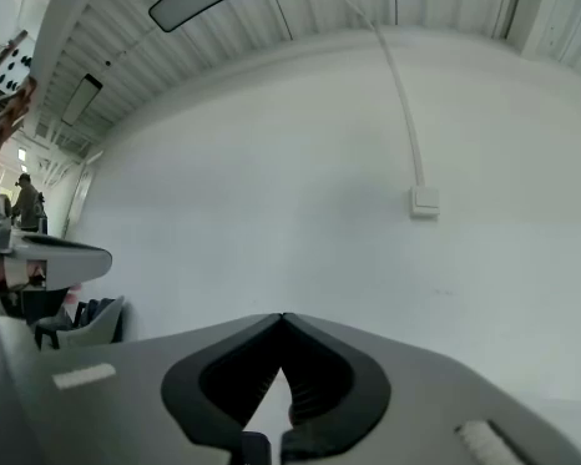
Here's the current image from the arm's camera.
[request] So which is further, the spot at pixel (389, 79) or the spot at pixel (423, 292)?
(a) the spot at pixel (423, 292)
(b) the spot at pixel (389, 79)
[reply] b
[request] How much distance separates the camera from the spot at pixel (321, 220)?
(a) 61.6 centimeters
(b) 127.6 centimeters
(c) 29.7 centimeters
(d) 264.2 centimeters
[reply] a
[request] What depth would a depth sensor at the camera report for the spot at pixel (448, 257)?
(a) 13.1 centimeters
(b) 88.4 centimeters
(c) 46.7 centimeters
(d) 24.7 centimeters
[reply] c
[request] What is the distance between the camera and the spot at pixel (331, 201)?
(a) 61.8 centimeters
(b) 118.8 centimeters
(c) 16.7 centimeters
(d) 32.1 centimeters
[reply] a
[request] Depth of the spot at pixel (228, 232) from the viewer?
(a) 72.4 centimeters
(b) 36.0 centimeters
[reply] a
